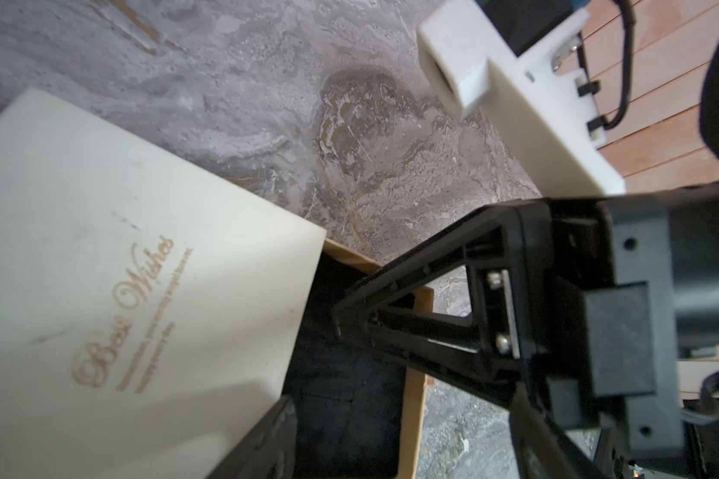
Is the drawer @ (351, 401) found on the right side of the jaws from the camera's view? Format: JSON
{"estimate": false}
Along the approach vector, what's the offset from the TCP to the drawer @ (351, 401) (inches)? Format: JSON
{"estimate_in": 0.9}
